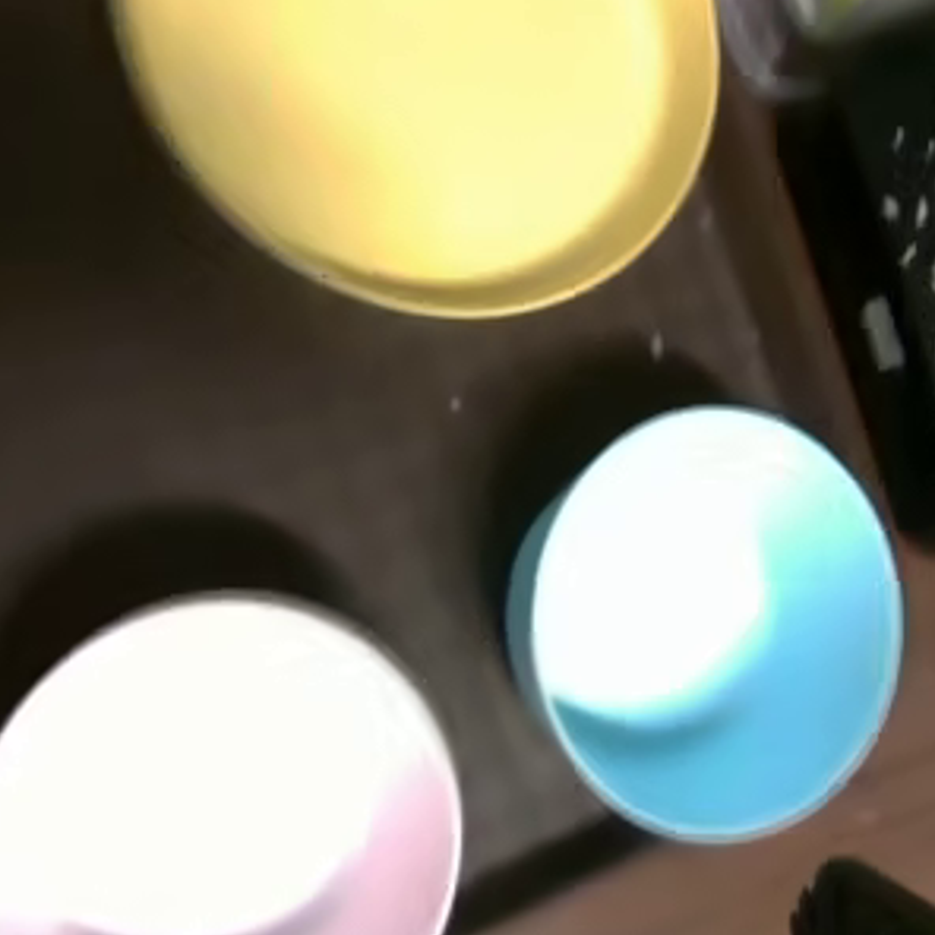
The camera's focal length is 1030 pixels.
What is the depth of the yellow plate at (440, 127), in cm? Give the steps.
Actual size ≈ 16.5 cm
Opposite edges: (175, 145), (705, 145)
Size in pixels = 705 - 175 = 530 px
Distance from the camera = focal length × actual size / size in pixels = 1030 × 16.5 / 530 = 32.1 cm
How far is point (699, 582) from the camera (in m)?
0.34
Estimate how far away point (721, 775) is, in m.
0.31
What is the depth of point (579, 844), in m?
0.32
